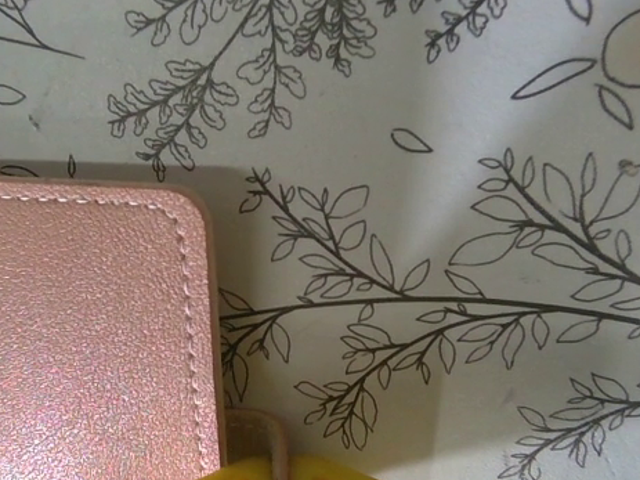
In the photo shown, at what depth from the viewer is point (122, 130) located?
7.9 centimetres

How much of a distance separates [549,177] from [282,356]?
4.6 cm

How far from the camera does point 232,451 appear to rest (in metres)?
0.09

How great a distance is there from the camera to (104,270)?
0.08 m

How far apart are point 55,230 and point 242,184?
0.03m

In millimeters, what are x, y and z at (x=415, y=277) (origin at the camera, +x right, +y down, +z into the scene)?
(14, 5, 79)

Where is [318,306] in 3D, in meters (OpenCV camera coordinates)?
(0.000, 0.010, 0.083)

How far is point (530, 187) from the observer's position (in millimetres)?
73

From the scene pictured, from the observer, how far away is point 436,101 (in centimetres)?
7.2

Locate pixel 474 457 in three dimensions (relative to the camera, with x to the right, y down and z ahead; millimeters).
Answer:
(25, 35, 86)

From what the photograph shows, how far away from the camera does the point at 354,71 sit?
0.236ft

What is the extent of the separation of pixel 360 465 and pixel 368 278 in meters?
0.03

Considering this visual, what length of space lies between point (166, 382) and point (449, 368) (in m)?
0.04

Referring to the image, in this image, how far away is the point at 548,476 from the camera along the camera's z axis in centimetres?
8.5

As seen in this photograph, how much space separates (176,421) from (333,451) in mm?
27

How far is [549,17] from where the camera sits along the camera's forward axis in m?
0.07

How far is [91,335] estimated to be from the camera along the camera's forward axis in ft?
0.26

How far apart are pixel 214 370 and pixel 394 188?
0.04 meters
